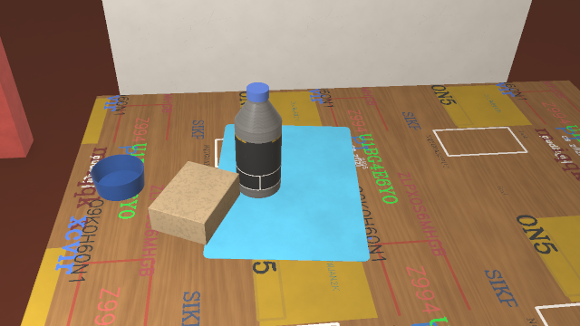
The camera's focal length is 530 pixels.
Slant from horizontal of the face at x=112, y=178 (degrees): 1
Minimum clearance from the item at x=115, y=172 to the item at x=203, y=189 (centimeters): 5.3
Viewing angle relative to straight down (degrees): 52
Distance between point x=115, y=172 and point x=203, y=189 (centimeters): 17.0
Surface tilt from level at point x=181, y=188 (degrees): 0
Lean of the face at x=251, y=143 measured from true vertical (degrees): 0
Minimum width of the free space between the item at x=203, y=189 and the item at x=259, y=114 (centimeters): 0.4
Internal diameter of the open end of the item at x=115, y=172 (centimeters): 7.2
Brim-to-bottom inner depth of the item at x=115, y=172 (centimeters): 2.8
